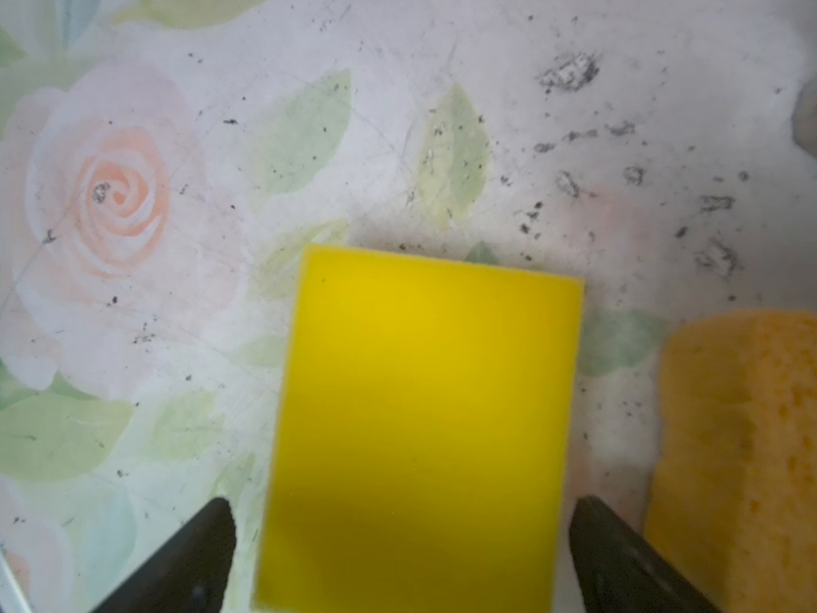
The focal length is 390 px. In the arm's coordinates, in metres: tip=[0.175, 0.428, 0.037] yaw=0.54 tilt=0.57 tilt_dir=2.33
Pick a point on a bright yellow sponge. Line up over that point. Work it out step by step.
Bright yellow sponge: pixel (429, 411)
Where the gripper would land: (398, 520)
Gap right in the image: about 0.008 m
Gap up in the image: about 0.025 m
Image right, in the arm's axes = (cos(yaw), sin(yaw)) = (cos(0.54), sin(0.54)) = (0.858, 0.514)
Image up, in the arm's axes = (-sin(yaw), cos(yaw)) = (-0.514, 0.858)
Move = gap right * image right + gap up * image up = 0.008 * (0.858, 0.514) + 0.025 * (-0.514, 0.858) = (-0.006, 0.026) m
New position = tip + move = (0.175, 0.428) + (-0.006, 0.026) = (0.169, 0.454) m
Distance to move = sqrt((-0.006)^2 + 0.026^2) = 0.027 m
Lined up already (within 0.02 m)? 0.027 >= 0.02, so no
